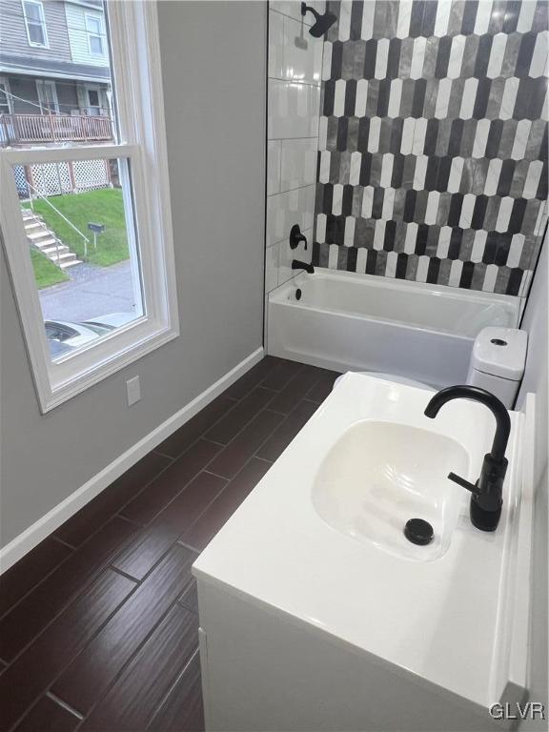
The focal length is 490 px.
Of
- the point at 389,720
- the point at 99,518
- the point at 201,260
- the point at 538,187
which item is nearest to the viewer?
the point at 389,720

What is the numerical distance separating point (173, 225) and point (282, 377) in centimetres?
133

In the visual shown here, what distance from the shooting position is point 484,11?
2.86m

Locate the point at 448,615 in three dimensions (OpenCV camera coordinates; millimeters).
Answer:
(292, 418, 823)

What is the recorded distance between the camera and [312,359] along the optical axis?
3.44 metres

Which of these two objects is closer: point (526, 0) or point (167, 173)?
point (167, 173)

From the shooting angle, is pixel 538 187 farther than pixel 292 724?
Yes

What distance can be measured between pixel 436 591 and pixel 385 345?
2.43 m

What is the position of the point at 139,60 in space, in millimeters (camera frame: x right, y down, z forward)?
(-530, -1201, 1927)

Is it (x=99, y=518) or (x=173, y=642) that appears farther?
(x=99, y=518)

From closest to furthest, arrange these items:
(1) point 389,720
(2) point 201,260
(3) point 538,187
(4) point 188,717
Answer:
(1) point 389,720 → (4) point 188,717 → (2) point 201,260 → (3) point 538,187

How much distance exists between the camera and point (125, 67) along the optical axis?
193cm

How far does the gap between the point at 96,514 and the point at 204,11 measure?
2.24 meters

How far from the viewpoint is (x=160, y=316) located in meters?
2.40

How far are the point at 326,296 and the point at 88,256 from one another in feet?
7.16

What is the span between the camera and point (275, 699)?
958 mm

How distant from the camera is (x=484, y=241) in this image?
10.9 ft

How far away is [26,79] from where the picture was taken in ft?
5.26

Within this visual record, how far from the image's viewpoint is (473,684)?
722 mm

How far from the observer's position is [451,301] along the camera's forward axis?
343cm

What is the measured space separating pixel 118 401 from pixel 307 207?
2162 mm

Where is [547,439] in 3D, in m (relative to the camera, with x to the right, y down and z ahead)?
(0.53, 0.14, 0.95)

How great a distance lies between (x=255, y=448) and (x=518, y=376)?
1.30 m
